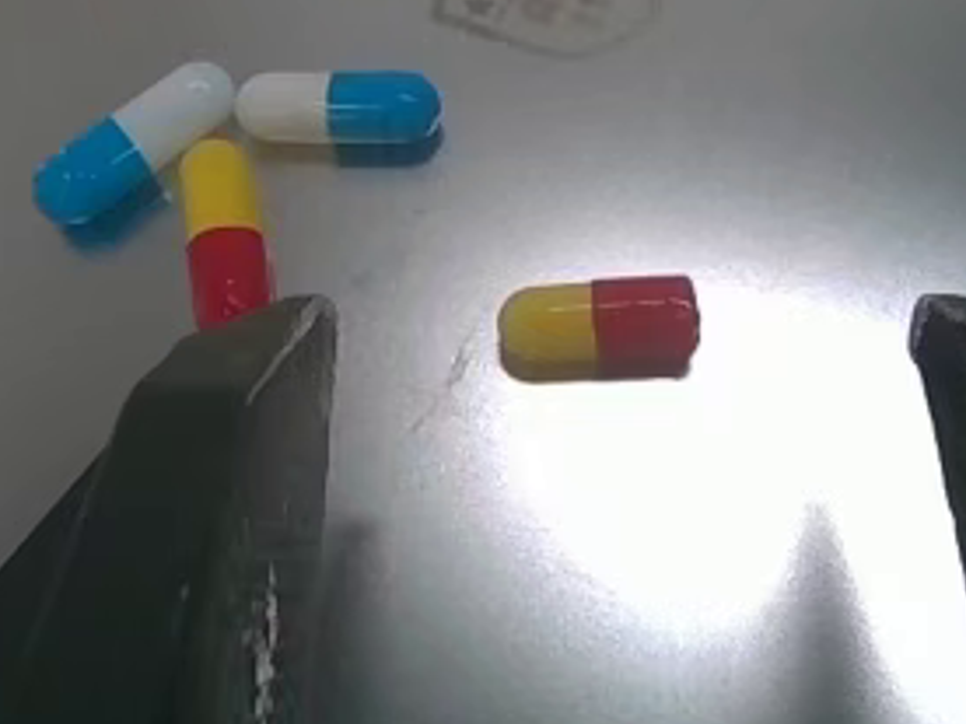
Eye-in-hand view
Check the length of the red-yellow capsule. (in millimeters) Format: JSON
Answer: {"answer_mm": 18}
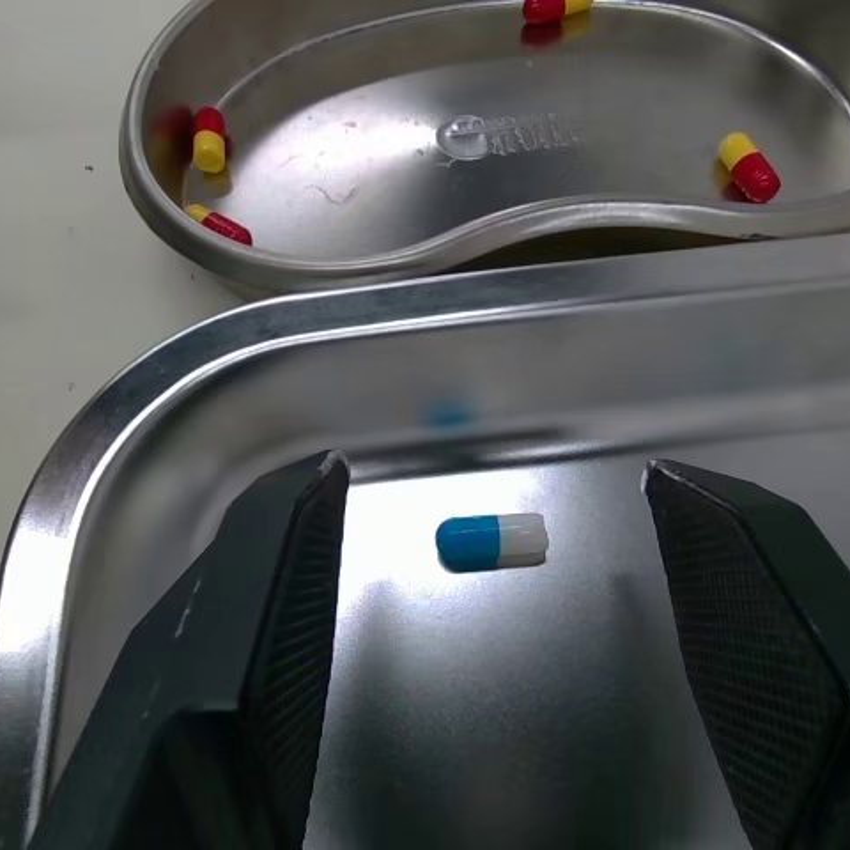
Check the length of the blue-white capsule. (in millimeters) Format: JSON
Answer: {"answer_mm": 21}
